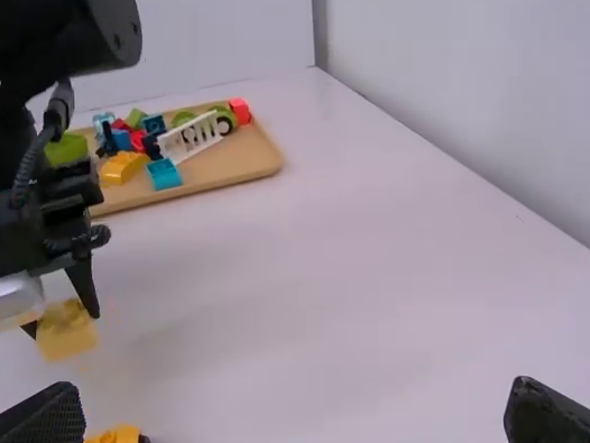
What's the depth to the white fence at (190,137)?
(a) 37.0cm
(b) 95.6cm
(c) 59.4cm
c

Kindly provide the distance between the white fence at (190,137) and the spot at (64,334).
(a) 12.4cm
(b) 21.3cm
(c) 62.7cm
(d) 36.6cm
d

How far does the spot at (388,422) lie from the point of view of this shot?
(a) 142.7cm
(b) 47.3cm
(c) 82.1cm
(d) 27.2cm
d

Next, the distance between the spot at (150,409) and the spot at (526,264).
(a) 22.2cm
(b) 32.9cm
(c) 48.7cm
b

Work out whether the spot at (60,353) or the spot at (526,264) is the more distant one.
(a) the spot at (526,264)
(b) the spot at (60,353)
a

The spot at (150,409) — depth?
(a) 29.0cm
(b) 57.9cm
a

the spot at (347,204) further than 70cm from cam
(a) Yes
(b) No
b

